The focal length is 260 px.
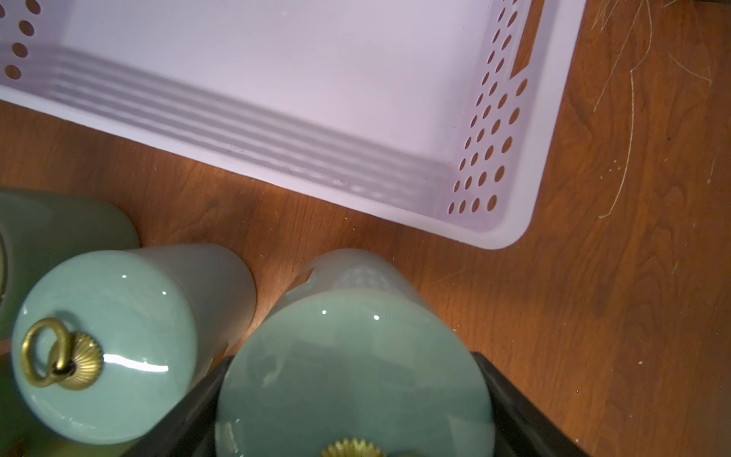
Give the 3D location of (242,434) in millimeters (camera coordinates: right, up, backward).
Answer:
(-27, -47, -62)

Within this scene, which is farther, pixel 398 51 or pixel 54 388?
pixel 398 51

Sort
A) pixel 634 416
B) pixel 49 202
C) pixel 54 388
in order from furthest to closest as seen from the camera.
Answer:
pixel 634 416
pixel 49 202
pixel 54 388

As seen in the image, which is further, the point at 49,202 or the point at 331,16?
the point at 331,16

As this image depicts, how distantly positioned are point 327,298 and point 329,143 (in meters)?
0.15

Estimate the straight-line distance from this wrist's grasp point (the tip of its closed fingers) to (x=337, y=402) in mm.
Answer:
37

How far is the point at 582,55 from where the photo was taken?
0.20m

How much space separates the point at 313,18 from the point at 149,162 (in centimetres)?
16.2

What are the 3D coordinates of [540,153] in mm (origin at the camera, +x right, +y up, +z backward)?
(87, 31, -120)

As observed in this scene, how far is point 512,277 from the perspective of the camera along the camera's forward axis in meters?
0.20

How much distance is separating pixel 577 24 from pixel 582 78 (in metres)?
0.12

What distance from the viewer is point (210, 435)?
0.07 m

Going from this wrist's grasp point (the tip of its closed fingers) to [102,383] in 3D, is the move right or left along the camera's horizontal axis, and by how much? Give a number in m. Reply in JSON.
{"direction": "left", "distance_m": 0.104}

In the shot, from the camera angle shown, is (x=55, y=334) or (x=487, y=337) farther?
(x=487, y=337)

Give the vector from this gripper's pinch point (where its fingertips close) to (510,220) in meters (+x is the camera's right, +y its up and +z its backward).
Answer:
(0.072, 0.053, -0.023)

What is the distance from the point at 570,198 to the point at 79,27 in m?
0.40

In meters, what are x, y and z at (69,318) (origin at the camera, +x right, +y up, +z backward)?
(-0.115, -0.036, -0.104)

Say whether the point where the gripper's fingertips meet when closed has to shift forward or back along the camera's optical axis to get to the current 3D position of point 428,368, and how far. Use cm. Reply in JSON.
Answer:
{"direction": "back", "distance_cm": 3.2}

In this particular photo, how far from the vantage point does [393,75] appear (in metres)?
0.20

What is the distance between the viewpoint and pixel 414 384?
0.203 ft

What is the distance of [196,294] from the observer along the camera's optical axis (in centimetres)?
12.3

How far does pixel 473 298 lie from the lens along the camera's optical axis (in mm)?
199

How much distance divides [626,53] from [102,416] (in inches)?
15.54

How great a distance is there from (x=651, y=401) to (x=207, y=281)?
0.34 metres

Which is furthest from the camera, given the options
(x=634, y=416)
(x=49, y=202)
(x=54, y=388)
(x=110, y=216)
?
(x=634, y=416)

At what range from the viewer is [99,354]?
4.03 inches

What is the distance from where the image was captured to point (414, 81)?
198 millimetres
